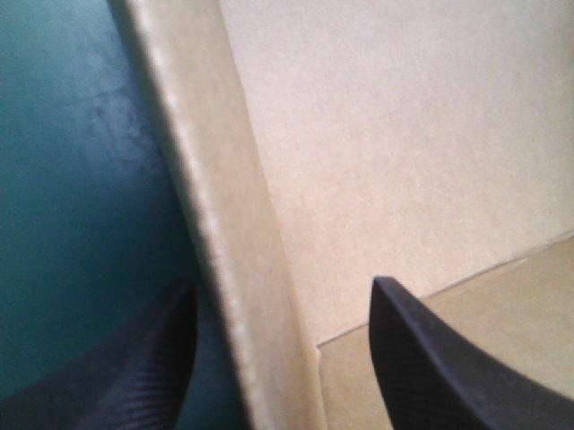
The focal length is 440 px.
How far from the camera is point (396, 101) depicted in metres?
0.204

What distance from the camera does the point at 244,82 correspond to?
0.183m

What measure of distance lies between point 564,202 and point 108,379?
235mm

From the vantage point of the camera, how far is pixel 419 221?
0.681 feet

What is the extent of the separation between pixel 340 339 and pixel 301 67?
12.1cm

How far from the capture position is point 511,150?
0.723ft

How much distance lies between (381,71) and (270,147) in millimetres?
63

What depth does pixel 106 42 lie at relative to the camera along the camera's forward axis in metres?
0.173

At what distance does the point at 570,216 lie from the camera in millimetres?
230

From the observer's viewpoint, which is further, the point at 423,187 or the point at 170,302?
the point at 423,187

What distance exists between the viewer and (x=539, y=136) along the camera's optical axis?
0.224m

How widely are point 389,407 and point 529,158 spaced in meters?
0.168

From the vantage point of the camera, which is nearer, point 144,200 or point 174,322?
point 174,322

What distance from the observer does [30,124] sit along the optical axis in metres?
0.165

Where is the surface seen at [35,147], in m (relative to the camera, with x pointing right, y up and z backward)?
(-0.092, 0.017, -0.166)

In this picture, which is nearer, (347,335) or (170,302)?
(170,302)

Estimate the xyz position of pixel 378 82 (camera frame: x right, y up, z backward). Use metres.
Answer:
(0.043, 0.050, -0.201)

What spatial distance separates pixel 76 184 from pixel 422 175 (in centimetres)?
14.9

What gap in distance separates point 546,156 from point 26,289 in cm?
24.2

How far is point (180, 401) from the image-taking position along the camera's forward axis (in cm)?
10.4

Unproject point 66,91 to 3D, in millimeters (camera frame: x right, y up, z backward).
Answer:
(-82, 38, -169)
